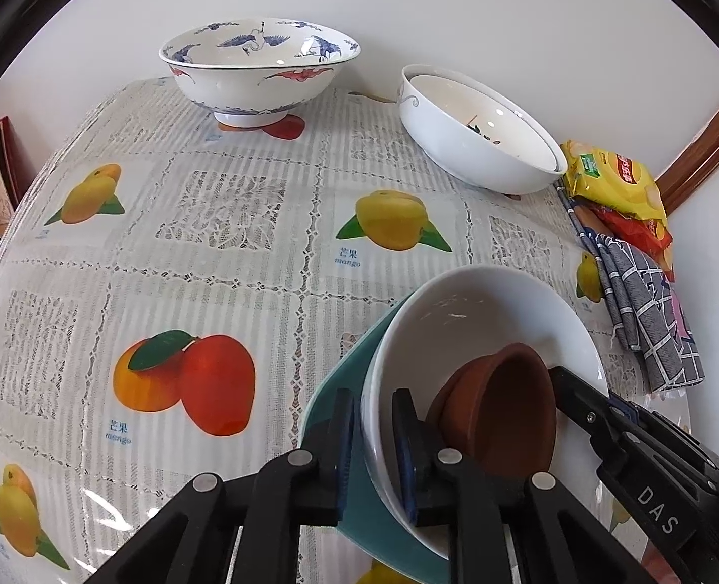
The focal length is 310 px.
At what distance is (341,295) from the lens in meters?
0.184

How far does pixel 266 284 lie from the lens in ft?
0.572

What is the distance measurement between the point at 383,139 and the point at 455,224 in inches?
4.76

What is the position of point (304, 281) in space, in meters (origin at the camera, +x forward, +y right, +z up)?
(0.182, -0.032, 0.007)

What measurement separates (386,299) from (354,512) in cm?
12.5

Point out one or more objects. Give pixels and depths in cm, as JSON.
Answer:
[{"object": "teal plate", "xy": [356, 368], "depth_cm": 12.3}, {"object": "white bowl", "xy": [476, 312], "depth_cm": 12.4}, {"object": "blue-patterned bowl", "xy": [260, 71], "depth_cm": 16.5}, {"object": "fruit-print tablecloth", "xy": [214, 222], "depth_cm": 18.5}, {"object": "small brown bowl", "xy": [506, 413], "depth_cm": 11.2}]

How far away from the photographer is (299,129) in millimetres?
259

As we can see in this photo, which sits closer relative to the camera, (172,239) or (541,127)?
(172,239)

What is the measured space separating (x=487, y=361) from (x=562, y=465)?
3.25 inches

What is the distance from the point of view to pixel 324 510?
0.195 feet

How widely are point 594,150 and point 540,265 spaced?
0.256 meters

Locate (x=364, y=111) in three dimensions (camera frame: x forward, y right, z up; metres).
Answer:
(0.308, 0.003, 0.206)

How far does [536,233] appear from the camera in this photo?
26.9 cm

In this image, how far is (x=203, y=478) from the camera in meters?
0.061

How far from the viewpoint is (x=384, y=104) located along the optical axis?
331 mm

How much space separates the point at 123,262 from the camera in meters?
0.154

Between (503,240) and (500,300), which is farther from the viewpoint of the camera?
(503,240)
